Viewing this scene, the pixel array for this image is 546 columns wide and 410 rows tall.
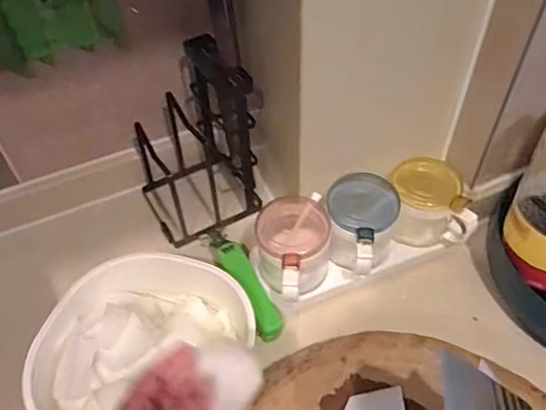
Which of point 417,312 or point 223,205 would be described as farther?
point 223,205

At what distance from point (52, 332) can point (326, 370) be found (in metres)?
0.284

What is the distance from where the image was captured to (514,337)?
573mm

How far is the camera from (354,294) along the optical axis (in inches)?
23.49

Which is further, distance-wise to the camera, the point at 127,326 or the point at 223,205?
the point at 223,205

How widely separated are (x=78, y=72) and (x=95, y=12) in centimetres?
9.8

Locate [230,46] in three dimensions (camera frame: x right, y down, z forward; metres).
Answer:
(-0.046, -0.173, 0.545)

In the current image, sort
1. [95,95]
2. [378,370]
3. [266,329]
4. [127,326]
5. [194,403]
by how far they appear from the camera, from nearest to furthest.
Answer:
[194,403]
[378,370]
[127,326]
[266,329]
[95,95]

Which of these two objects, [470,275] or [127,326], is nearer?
[127,326]

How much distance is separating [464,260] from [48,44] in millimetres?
562

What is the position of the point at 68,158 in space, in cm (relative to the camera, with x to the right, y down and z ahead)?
(-27.9, -6.3, 67.9)

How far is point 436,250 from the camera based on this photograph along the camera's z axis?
0.629m

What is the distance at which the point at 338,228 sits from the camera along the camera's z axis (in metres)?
0.586

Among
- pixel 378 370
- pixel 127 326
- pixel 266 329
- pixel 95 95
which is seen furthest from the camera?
pixel 95 95

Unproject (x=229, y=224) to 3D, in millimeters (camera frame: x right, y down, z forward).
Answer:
(-60, 27, 687)

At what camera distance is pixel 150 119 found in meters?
0.709

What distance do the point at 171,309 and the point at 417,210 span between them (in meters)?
0.314

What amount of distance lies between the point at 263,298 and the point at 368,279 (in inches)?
5.09

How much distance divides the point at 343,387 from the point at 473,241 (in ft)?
1.003

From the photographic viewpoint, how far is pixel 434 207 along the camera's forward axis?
599 mm

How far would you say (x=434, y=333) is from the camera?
578mm

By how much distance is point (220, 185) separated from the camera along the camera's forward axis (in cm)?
73.7

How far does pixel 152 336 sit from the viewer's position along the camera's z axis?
20.60 inches
